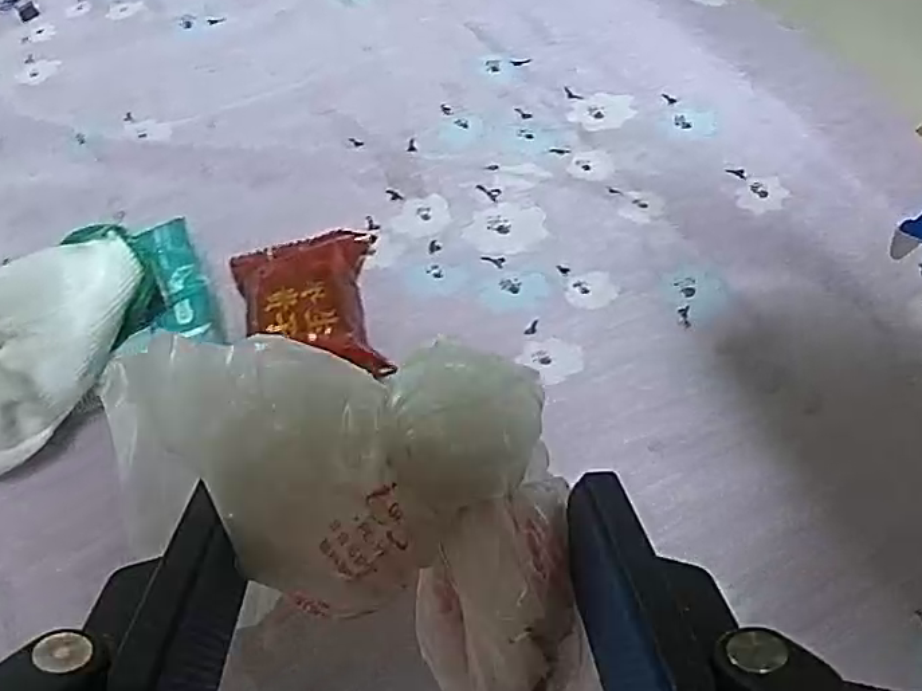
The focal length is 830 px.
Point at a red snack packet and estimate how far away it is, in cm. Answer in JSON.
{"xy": [299, 291], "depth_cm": 24.4}
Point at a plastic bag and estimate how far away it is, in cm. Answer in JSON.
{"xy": [345, 486], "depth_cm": 10.1}
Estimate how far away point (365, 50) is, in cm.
36.3
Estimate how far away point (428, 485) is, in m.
0.10
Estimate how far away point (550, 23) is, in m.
0.36
